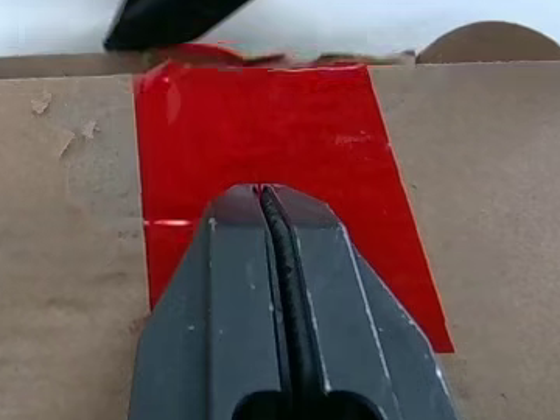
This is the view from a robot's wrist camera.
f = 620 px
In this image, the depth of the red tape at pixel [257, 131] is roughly 122 millimetres.
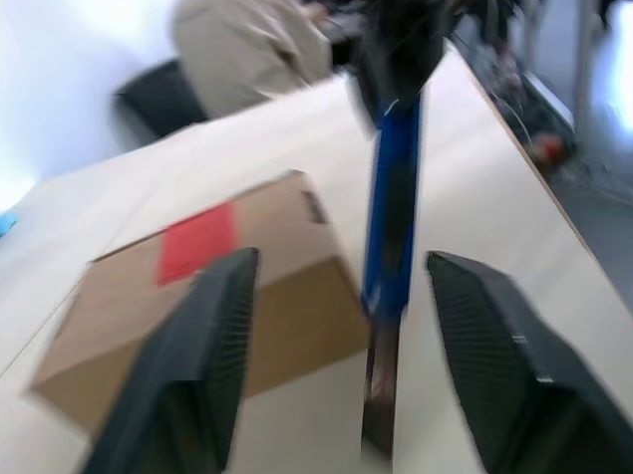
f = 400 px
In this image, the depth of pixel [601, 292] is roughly 203 millimetres.
